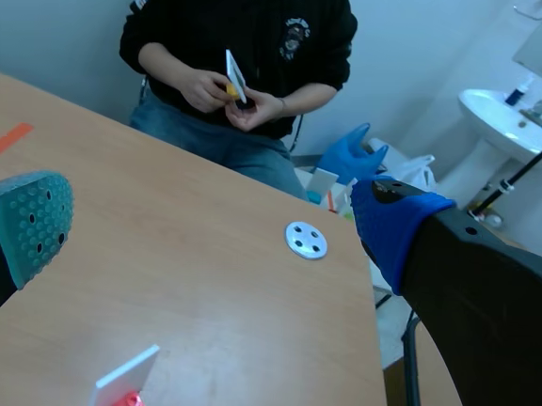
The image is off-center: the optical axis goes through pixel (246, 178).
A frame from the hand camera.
With the camera at the origin and axes x right, y up, z backward, what are the coordinates of the disc in mm?
(96, -100, -596)
Assuming the axes x right, y up, z backward, what is the location of the card in mm relative to the camera?
(-99, -166, -297)
